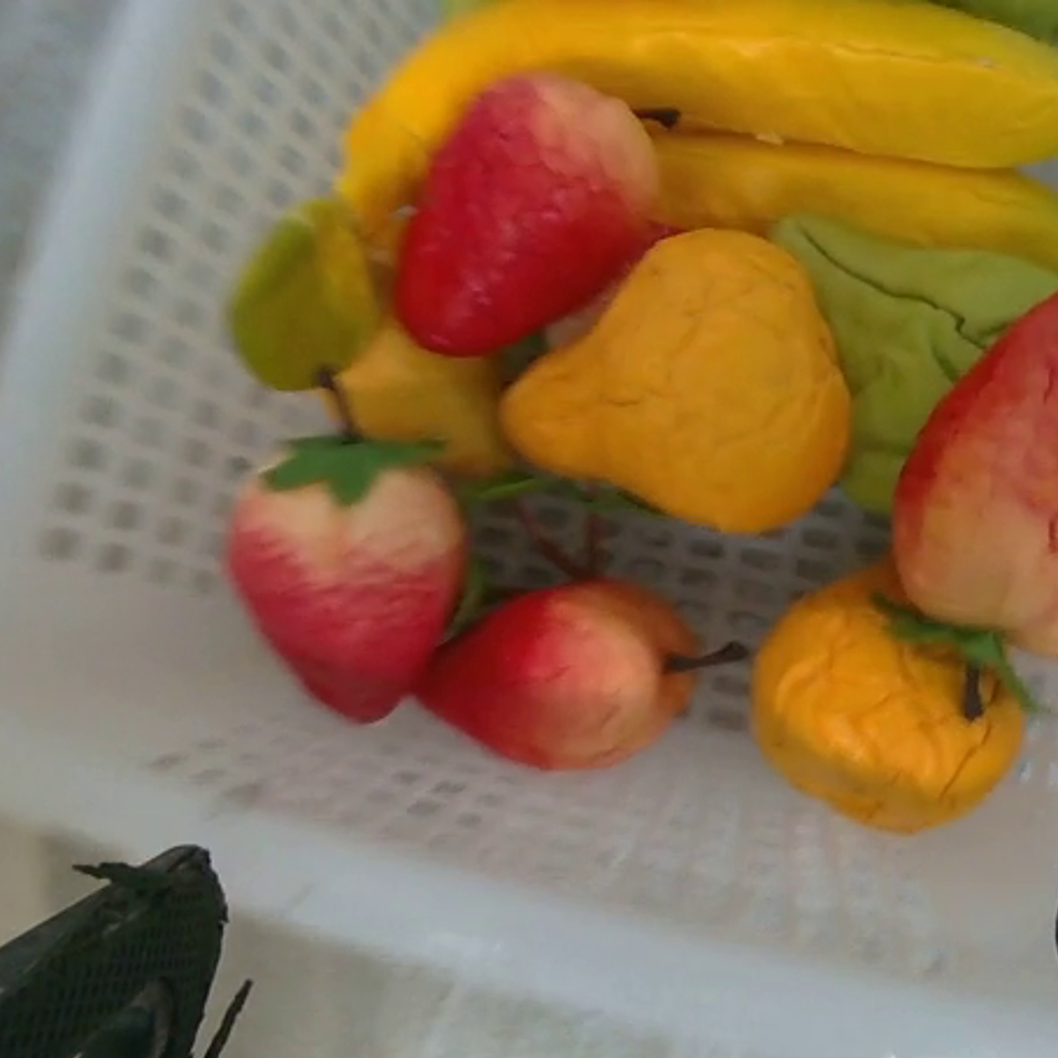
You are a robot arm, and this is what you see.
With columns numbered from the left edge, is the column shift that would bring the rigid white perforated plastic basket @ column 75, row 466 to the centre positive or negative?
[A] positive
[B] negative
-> [A] positive
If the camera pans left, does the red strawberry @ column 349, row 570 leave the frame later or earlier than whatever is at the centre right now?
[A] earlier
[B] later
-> [B] later
